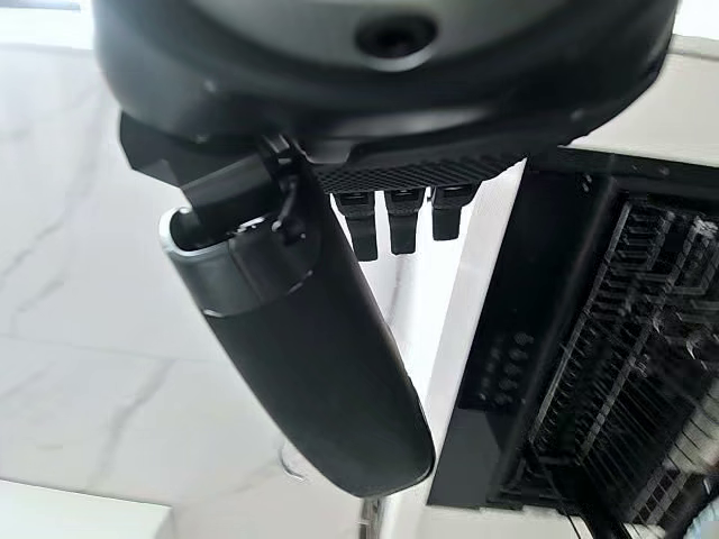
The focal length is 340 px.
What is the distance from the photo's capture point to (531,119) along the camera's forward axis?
0.173 feet

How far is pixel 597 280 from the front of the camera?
15.12 inches

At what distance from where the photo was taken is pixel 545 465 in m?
0.489

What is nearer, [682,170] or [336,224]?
[336,224]

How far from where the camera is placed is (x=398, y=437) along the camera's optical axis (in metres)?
0.088

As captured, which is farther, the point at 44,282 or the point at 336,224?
the point at 44,282

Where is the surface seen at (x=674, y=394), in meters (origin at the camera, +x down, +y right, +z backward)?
(0.150, 0.408, -0.433)

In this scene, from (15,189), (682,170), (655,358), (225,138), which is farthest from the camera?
(15,189)

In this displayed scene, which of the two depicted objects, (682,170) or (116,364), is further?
(116,364)

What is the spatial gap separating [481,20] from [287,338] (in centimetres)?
6.0

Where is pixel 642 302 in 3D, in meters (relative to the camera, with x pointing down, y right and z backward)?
(0.027, 0.329, -0.392)

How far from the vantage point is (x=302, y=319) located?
0.068 meters

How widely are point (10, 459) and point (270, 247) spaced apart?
3.962 feet

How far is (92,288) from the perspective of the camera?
67.2 cm

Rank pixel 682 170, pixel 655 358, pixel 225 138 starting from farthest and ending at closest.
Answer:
pixel 655 358
pixel 682 170
pixel 225 138

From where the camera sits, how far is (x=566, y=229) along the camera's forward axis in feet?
1.161

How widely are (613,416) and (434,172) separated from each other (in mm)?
532

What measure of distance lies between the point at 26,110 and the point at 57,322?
15.86 inches

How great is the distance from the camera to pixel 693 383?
42.3cm

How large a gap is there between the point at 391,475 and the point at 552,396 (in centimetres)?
44.2

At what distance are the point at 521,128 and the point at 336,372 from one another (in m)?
0.058

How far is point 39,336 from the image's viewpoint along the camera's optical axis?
705mm

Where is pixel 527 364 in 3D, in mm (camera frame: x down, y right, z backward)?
(106, 211, -423)
